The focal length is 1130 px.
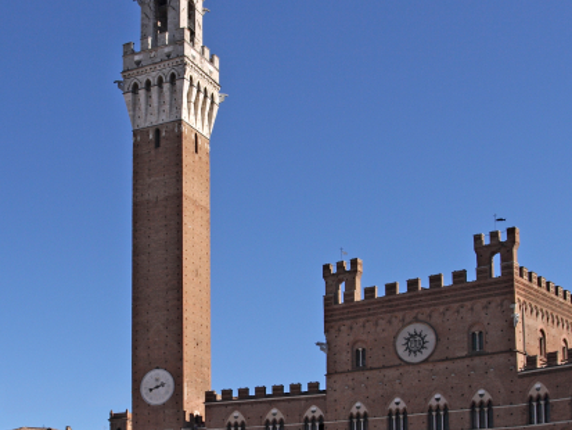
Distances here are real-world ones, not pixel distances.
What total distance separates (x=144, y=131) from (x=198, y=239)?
7731 millimetres

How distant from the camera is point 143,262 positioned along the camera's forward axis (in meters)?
68.7

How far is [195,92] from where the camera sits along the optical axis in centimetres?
7183

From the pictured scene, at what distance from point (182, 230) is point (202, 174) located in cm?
532

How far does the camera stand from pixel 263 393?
62778mm

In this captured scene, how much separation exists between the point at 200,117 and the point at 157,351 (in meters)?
15.6

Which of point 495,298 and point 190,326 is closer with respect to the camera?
point 495,298

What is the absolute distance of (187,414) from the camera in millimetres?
64853

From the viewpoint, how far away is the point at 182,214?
224 feet

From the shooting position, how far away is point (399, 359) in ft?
192

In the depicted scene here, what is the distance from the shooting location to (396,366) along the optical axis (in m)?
58.5

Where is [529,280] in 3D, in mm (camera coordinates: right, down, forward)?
(12168, 3314, 57287)

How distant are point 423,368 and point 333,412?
19.1 feet

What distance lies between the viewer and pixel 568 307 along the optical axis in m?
61.1

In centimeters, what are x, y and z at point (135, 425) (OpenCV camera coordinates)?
(-894, 1243, 6604)

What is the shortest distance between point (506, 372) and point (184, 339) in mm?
20039

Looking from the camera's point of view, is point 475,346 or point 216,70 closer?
point 475,346

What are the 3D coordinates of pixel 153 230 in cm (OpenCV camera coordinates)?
(-815, 97, 6893)

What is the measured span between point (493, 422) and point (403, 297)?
8216 millimetres

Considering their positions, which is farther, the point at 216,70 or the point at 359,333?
the point at 216,70

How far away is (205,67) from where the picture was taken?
73085 millimetres
